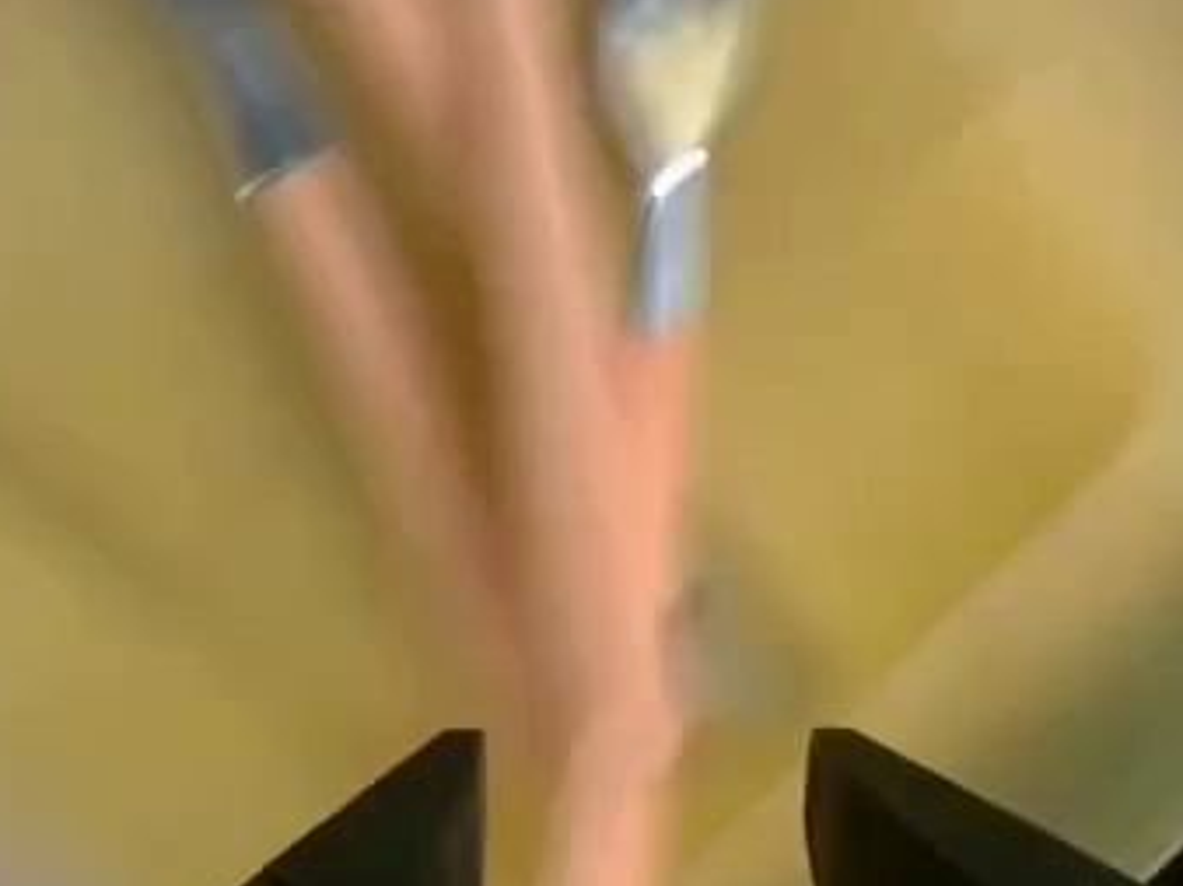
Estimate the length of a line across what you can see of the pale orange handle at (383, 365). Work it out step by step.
Real size ≈ 9.1 cm
Edges: (300, 168), (530, 710)
Size in pixels = √((530 − 300)² + (710 − 168)²) = 589 px
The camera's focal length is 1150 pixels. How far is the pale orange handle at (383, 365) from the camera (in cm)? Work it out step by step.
Depth = focal length × real size ÷ size in pixels = 1150 × 9.1 ÷ 589 = 17.8 cm
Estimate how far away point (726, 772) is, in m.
0.218
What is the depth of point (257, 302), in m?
0.174
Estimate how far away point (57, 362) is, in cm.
17.0
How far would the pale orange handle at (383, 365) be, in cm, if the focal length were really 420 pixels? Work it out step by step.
Depth = focal length × real size ÷ size in pixels = 420 × 9.1 ÷ 589 = 6.5 cm
